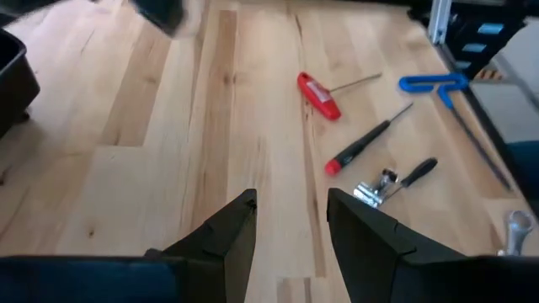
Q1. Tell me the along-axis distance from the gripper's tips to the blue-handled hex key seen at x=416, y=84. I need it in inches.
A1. 11.3

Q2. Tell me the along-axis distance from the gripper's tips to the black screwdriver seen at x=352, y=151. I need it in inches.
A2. 6.8

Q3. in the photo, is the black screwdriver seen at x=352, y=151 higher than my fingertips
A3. yes

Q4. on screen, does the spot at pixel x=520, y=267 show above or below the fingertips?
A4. below

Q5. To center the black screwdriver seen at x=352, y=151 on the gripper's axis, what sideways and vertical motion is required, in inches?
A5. right by 2.9; down by 1.6

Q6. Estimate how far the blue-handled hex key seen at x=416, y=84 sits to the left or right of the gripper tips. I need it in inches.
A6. right by 7.4

